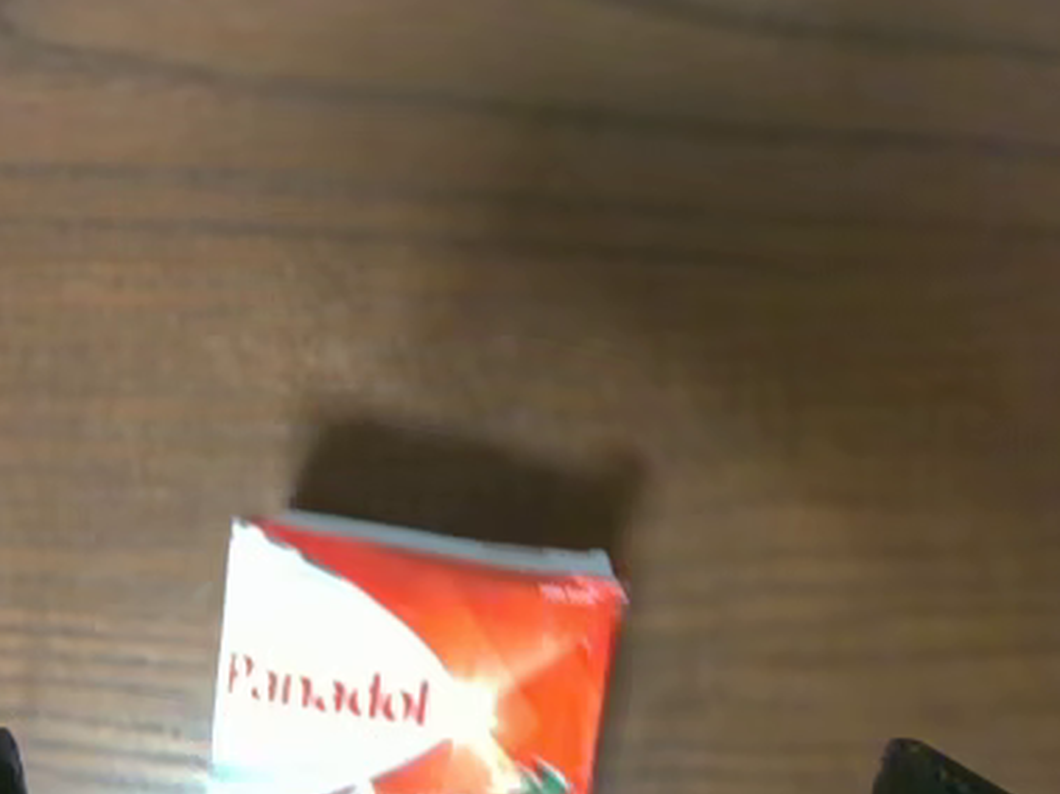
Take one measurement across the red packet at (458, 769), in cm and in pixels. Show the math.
True span ≈ 6.8 cm
Edges: (213, 741), (591, 785)
Span in the image = √((591 - 213)² + (785 - 741)²) = 381 px
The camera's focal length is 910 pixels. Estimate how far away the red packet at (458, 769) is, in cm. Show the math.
Distance = focal length × true span / span in the image = 910 × 6.8 / 381 = 16.2 cm
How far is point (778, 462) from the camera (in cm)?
18.9
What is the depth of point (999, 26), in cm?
18.6
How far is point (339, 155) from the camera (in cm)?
19.5
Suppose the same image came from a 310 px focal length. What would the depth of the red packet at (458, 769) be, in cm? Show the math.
Distance = focal length × true span / span in the image = 310 × 6.8 / 381 = 5.5 cm
